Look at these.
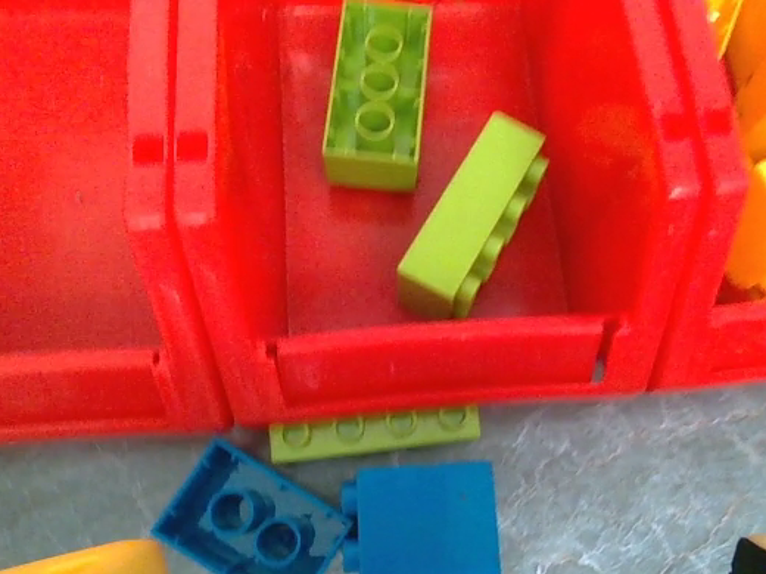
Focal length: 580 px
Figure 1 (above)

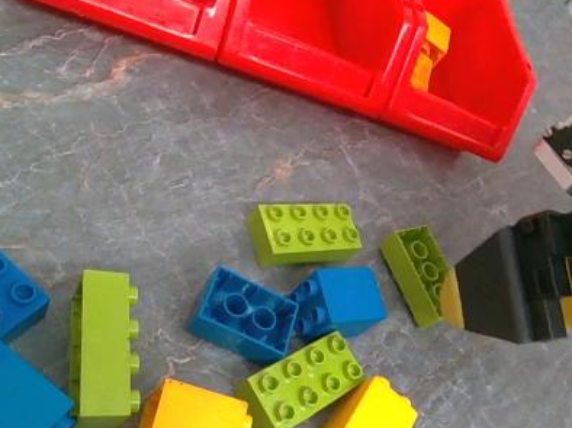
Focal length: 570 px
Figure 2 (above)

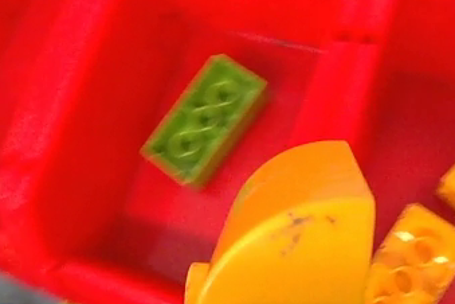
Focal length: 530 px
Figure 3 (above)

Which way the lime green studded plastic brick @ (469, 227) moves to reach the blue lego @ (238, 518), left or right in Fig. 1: left.
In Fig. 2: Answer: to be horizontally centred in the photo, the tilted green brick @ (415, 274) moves left.
